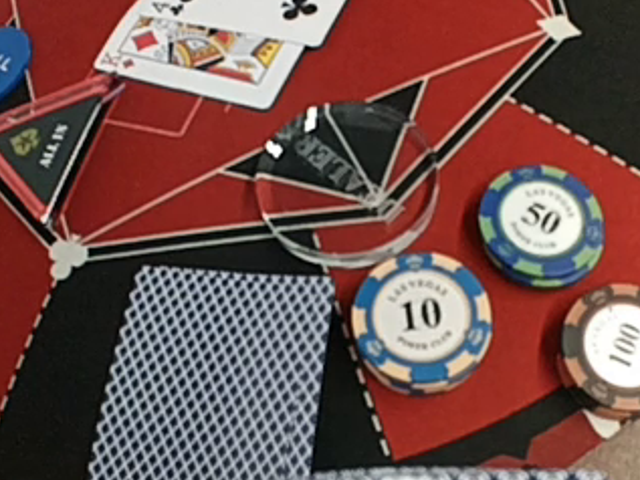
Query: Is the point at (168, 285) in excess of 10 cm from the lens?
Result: Yes.
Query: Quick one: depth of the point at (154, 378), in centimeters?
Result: 20.7 cm.
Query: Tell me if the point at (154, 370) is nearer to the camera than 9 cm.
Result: No.
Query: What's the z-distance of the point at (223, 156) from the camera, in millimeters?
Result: 243 mm.
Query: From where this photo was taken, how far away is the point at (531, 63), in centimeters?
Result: 24.5 cm.
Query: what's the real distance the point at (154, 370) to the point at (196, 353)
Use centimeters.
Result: 1.4 cm.
